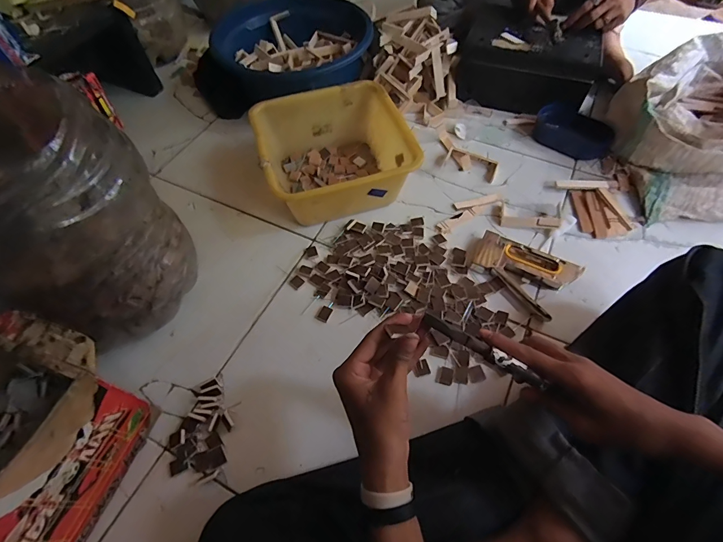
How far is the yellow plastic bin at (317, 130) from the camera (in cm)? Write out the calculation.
Edges: (262, 170), (413, 132)
Physical span ≈ 30.0 cm
Span in the image = sqrt((413 - 262)^2 + (170 - 132)^2) = 156 px
Focal length ≈ 380 px
Depth = focal length * physical span / span in the image = 380 * 30.0 / 156 = 73.1 cm
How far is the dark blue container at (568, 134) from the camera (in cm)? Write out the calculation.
Edges: (537, 115), (610, 149)
Physical span ≈ 17.2 cm
Span in the image = sqrt((610 - 537)^2 + (149 - 115)^2) = 81 px
Depth = focal length * physical span / span in the image = 380 * 17.2 / 81 = 80.7 cm
